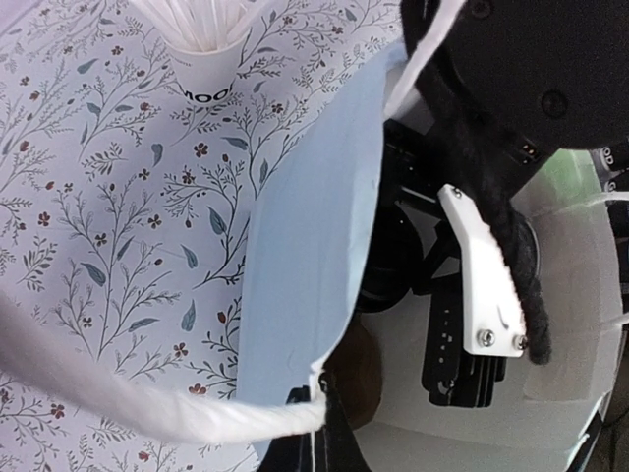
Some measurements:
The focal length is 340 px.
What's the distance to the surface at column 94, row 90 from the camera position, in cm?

33.0 centimetres or so.

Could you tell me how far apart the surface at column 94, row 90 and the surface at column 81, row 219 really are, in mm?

I get 166 millimetres.

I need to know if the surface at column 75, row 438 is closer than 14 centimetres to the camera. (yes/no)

No.

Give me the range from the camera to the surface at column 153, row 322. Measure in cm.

The camera is 29.9 centimetres from the surface at column 153, row 322.

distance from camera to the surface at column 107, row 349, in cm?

I'd estimate 28.0 centimetres.

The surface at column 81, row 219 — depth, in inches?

Maybe 11.8 inches.

